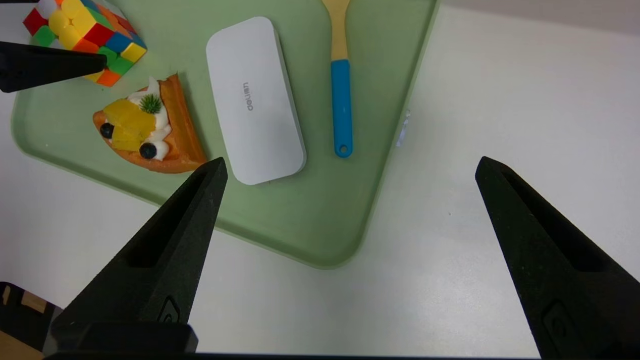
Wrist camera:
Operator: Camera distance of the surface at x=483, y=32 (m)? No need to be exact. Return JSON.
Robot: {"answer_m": 0.25}
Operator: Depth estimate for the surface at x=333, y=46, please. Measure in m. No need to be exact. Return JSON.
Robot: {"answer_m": 0.26}
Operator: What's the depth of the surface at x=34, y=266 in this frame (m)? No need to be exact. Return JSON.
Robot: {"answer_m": 0.35}
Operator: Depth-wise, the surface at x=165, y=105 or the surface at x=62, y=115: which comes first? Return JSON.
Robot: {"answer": "surface at x=165, y=105"}
